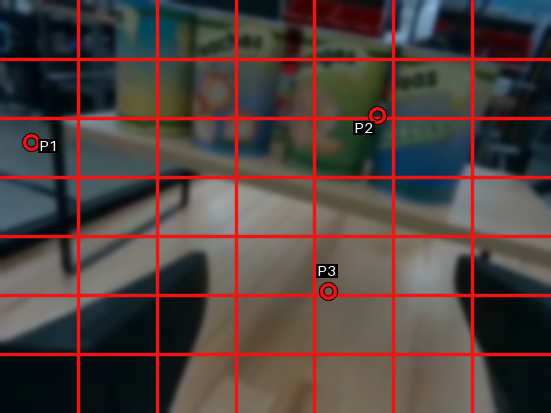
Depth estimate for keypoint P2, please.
27.2 centimetres

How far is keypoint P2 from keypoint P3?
20.1 centimetres

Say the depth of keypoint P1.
321.3 centimetres

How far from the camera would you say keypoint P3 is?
39.3 centimetres

